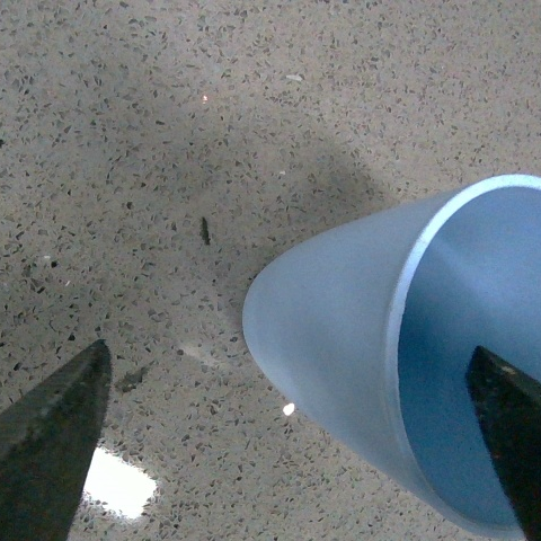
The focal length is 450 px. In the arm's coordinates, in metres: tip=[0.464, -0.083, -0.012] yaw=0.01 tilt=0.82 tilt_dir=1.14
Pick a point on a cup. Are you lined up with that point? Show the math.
Cup: pixel (369, 338)
Going straight down, the gripper lands at: (289, 358)
Offset right in the image ≈ 0.004 m
Offset up in the image ≈ 0.003 m
Image right, in the arm's axes = (cos(yaw), sin(yaw)) = (cos(0.01), sin(0.01)) = (1.000, 0.010)
Image up, in the arm's axes = (-sin(yaw), cos(yaw)) = (-0.010, 1.000)
Move = offset right * image right + offset up * image up = 0.004 * (1.000, 0.010) + 0.003 * (-0.010, 1.000) = (0.004, 0.003) m
Goal = tip + move = (0.464, -0.083) + (0.004, 0.003) = (0.468, -0.080) m
Length of the move = sqrt(0.004^2 + 0.003^2) = 0.005 m
Lined up (within 0.02 m)? 0.005 < 0.02, so yes
